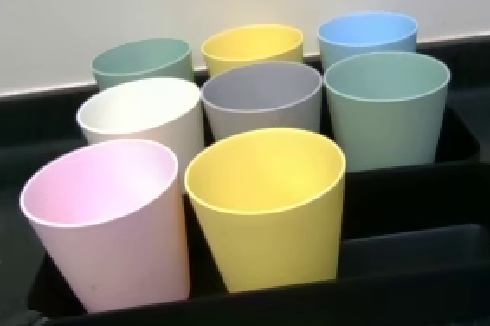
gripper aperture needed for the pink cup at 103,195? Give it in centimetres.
6.4 cm

